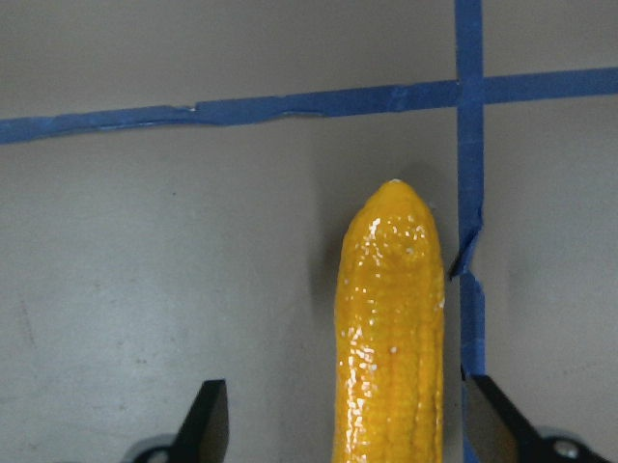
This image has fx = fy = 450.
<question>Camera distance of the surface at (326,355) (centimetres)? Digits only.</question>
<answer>19</answer>
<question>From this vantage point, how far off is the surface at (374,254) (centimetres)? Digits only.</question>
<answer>14</answer>
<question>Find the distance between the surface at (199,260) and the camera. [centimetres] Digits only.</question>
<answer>18</answer>
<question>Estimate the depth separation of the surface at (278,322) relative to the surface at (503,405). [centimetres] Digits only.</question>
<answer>6</answer>
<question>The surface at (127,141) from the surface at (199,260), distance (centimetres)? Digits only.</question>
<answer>5</answer>
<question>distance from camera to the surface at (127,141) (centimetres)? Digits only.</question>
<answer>17</answer>
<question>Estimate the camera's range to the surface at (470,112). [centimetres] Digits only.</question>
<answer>17</answer>
